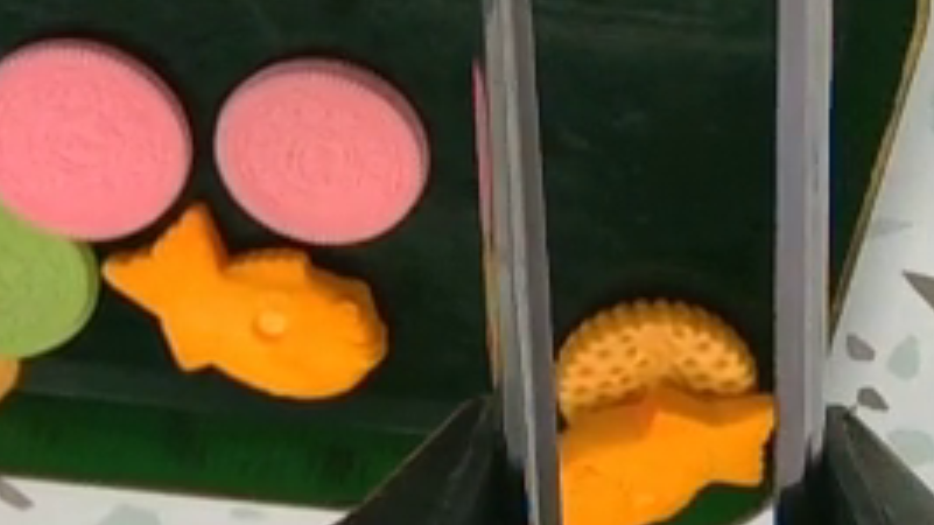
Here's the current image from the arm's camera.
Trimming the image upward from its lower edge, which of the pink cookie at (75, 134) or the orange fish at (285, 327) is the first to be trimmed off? the orange fish
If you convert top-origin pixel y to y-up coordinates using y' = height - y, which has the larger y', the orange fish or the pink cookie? the pink cookie
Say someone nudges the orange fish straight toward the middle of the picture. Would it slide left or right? right
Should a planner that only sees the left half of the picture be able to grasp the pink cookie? yes
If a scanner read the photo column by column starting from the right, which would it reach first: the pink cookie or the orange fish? the orange fish
